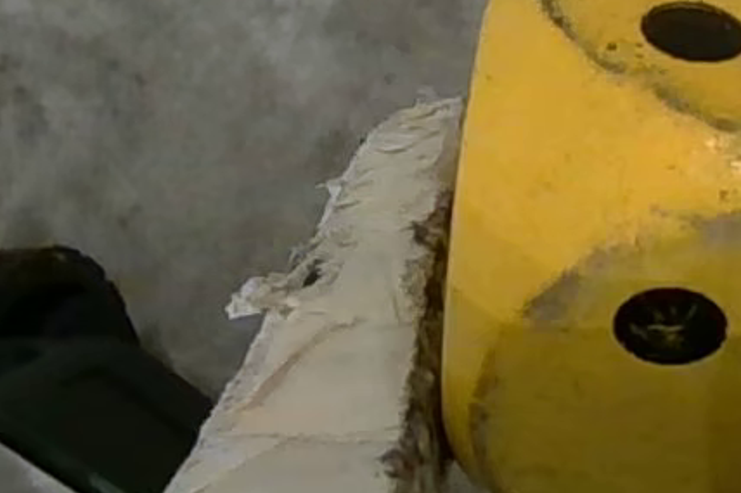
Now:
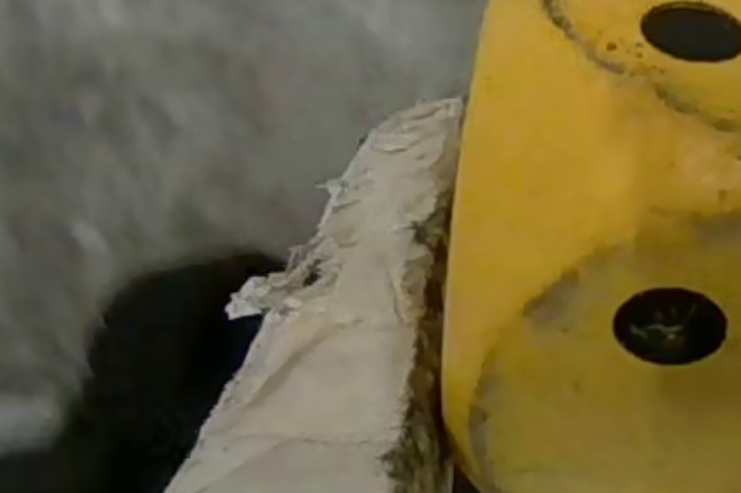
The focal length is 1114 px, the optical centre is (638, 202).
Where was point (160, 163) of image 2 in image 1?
[17, 163]
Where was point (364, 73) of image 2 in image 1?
[253, 101]
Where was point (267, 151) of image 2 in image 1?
[133, 166]
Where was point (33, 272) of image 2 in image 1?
out of view
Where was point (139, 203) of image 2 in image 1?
out of view
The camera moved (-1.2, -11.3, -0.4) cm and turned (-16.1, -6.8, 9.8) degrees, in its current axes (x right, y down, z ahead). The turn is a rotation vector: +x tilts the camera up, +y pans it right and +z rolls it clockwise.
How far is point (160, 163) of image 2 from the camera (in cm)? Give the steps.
In image 1: (17, 163)
Lens distortion: small
With the camera's turn undone = (17, 163) rotated by (16.1, 6.8, -9.8) degrees = (138, -53)
Disparity in y = -53 - 163 = -216 px
Pixels from centre = -53 - 202 = -255 px
Depth = (focal length * move down - pixels from centre * move ahead) / disparity = (1114 * (-11.3) - (-255) * (-0.4)) / (-216) = (-12588.2 - 102) / (-216) = -12690.2 / (-216) = 58.8 cm
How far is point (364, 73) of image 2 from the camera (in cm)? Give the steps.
In image 1: (253, 101)
Lens distortion: small
With the camera's turn undone = (253, 101) rotated by (16.1, 6.8, -9.8) degrees = (339, -161)
Disparity in y = -161 - 73 = -234 px
Pixels from centre = -161 - 202 = -363 px
Depth = (focal length * move down - pixels from centre * move ahead) / disparity = (1114 * (-11.3) - (-363) * (-0.4)) / (-234) = (-12588.2 - 145.2) / (-234) = -12733.4 / (-234) = 54.4 cm
